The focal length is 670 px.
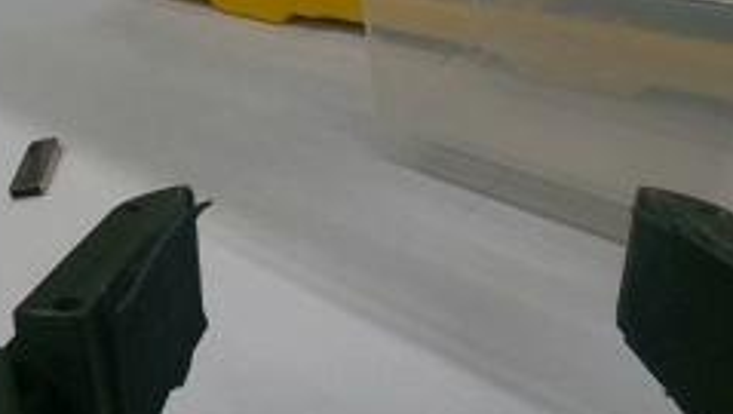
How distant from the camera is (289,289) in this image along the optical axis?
7.79 inches

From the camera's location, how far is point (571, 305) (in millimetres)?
185

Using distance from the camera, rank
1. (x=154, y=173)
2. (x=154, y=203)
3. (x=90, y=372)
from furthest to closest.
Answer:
(x=154, y=173) → (x=154, y=203) → (x=90, y=372)

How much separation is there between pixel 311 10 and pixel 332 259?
0.182 metres

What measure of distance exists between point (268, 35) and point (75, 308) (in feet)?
0.988

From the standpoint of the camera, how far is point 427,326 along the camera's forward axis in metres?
0.183

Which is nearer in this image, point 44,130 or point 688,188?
point 688,188

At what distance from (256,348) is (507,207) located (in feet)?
0.313

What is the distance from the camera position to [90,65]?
340 mm

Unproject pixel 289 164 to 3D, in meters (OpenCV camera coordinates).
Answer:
(-0.029, -0.016, 0.253)

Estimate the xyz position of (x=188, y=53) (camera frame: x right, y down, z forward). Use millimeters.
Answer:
(-92, -79, 343)

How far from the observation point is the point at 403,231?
216 millimetres

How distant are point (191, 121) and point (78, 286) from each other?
0.221 metres

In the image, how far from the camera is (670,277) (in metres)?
0.093

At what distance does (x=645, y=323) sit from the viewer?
9.9cm

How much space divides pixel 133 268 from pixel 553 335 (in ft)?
0.418

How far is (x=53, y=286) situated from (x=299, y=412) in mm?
101

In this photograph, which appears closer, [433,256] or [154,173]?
[433,256]

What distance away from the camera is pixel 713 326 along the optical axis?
8.5 cm

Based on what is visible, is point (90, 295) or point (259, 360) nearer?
point (90, 295)

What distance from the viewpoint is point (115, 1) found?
16.43 inches

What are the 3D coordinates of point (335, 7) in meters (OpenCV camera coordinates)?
(-0.015, -0.100, 0.336)

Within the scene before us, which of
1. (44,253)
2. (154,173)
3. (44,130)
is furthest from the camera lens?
(44,130)
